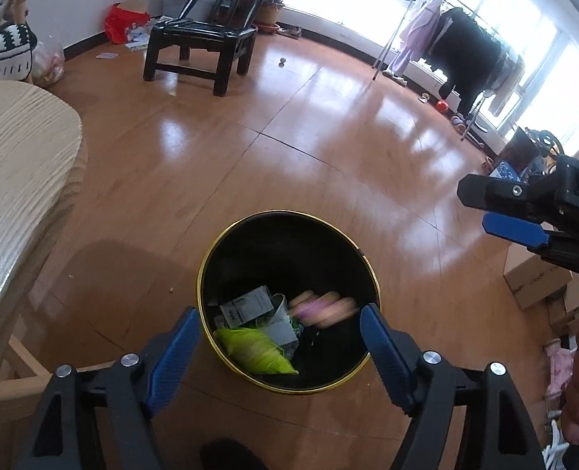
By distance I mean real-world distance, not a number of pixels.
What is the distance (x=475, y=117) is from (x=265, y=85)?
2210 mm

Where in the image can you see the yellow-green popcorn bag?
(254, 350)

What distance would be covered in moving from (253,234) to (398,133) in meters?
1.365

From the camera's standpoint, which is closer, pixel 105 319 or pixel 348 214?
pixel 105 319

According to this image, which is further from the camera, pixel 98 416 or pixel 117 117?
pixel 117 117

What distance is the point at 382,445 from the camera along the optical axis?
43.0cm

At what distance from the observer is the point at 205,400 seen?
391 mm

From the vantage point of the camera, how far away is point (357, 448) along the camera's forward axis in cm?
41.4

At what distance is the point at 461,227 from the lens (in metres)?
1.060

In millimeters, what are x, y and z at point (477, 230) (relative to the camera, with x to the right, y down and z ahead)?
(1063, -32, 1135)

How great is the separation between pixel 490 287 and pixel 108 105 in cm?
187.0

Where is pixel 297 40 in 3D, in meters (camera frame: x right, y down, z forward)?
(0.101, -1.952, 1.981)

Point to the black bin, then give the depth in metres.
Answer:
(289,300), 0.507 metres

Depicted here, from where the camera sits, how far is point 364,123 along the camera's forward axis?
4.030ft

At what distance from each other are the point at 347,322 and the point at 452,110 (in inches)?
120.19

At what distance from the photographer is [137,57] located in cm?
100.0

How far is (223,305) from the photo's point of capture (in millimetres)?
453

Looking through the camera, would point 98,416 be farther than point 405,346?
Yes

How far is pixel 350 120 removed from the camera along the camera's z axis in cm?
119.1

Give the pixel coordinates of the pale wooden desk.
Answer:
(3, 206)
